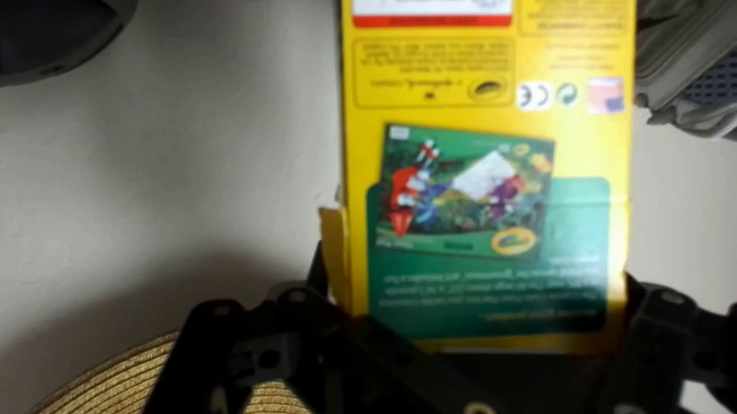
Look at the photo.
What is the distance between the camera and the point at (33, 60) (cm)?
16.5
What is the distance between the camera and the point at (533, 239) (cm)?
10.4
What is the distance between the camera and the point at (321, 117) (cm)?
28.6
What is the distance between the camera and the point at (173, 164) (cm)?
25.9
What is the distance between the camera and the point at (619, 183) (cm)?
10.5
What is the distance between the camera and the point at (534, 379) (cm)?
8.7
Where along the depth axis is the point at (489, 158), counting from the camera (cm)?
10.2
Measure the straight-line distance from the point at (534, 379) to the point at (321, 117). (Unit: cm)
23.1
